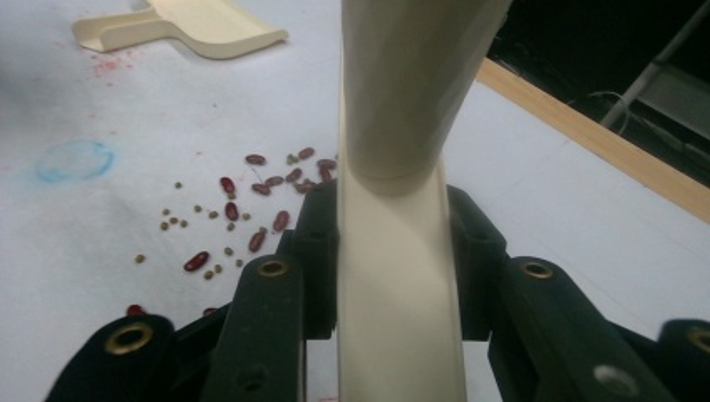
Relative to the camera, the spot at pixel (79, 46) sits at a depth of 36 cm.
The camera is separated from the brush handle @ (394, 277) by 8 cm.
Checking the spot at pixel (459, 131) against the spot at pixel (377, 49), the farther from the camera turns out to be the spot at pixel (459, 131).
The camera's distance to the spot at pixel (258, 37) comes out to 38 cm.
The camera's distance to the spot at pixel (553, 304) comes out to 6 cm.
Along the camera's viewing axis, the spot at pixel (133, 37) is 36 cm out.
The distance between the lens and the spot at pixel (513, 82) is 47 cm.
